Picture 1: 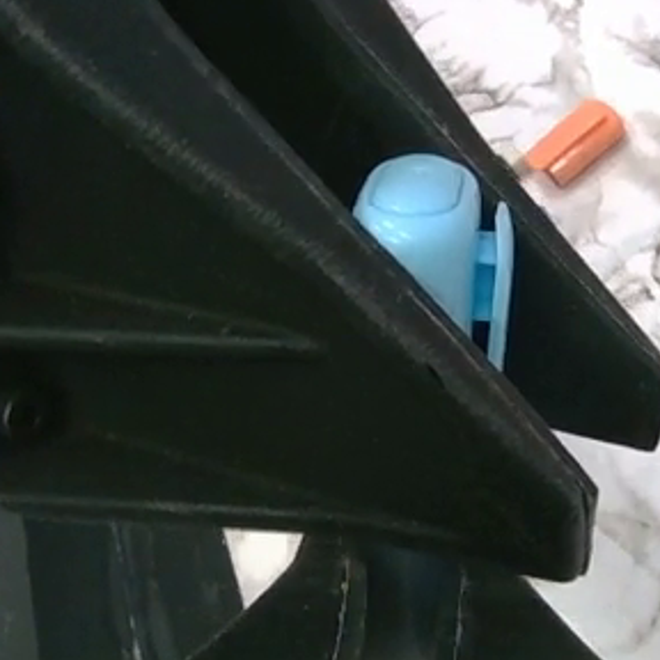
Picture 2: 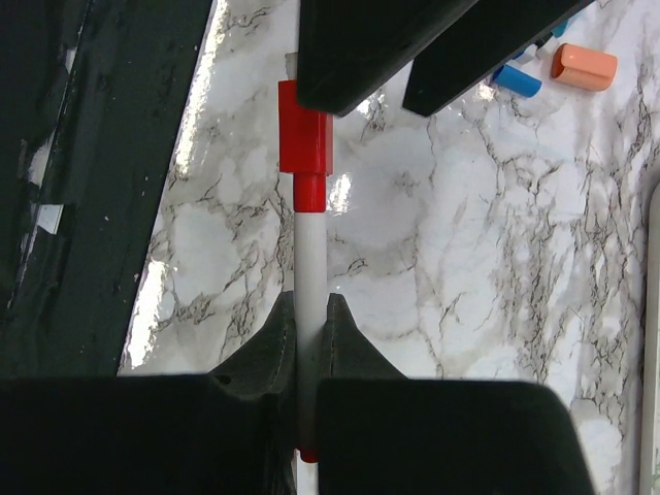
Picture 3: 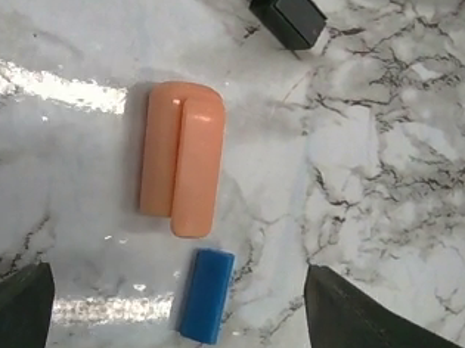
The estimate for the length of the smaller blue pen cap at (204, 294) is 3.1cm.
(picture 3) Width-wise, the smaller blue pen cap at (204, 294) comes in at 1.6cm.
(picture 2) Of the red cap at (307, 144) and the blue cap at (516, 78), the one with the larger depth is the blue cap.
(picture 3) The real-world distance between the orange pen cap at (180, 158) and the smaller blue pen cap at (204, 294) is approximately 4.9cm.
